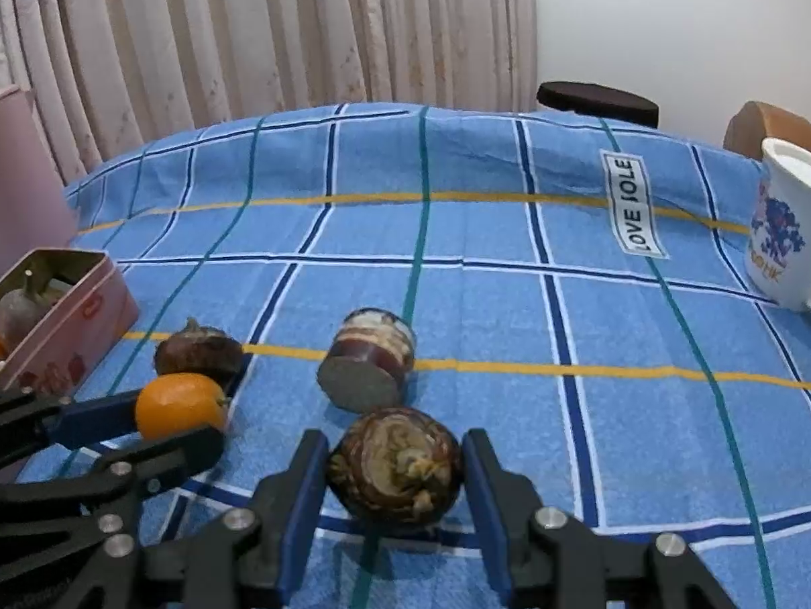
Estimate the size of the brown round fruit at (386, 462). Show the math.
True span ~ 3.7 cm
Opposite edges: (344, 434), (451, 505)
Span in the image = sqrt((451 - 344)**2 + (505 - 434)**2) = 128 px
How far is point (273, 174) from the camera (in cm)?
32.8
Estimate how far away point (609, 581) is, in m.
0.061
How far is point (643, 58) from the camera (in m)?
1.550
